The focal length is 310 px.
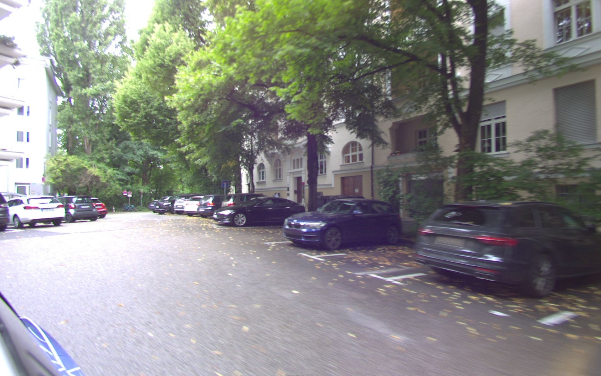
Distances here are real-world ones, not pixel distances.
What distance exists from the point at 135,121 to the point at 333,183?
49.0ft

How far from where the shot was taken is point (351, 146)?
77.3 ft

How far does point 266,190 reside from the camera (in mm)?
35033

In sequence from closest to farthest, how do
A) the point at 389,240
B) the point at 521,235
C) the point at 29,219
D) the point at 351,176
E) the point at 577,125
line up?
the point at 521,235 < the point at 389,240 < the point at 577,125 < the point at 29,219 < the point at 351,176

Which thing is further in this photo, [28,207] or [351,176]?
[351,176]

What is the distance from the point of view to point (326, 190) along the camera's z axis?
2560cm

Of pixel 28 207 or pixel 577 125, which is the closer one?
pixel 577 125

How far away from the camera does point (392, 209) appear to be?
33.8 ft

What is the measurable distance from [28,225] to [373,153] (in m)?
19.6

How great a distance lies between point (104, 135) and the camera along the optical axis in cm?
4444

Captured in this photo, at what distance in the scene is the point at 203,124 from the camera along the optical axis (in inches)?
450

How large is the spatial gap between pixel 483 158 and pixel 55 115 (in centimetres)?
5054

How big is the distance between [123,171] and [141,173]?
9.32 ft

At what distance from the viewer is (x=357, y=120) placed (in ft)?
52.9

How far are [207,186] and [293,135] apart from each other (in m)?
14.0

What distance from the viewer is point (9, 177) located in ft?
104

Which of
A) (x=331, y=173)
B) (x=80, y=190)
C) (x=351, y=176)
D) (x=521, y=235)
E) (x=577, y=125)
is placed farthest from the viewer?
(x=80, y=190)

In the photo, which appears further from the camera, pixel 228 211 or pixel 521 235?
pixel 228 211

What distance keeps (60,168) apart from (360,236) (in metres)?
37.8

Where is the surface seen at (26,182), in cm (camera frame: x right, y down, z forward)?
(-2901, -46, 3366)

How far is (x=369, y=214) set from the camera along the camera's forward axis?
30.3 ft

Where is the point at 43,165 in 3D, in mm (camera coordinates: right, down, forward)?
(-27881, -2251, 34433)

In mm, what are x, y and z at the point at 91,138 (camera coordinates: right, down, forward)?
(-24425, -5595, 37395)
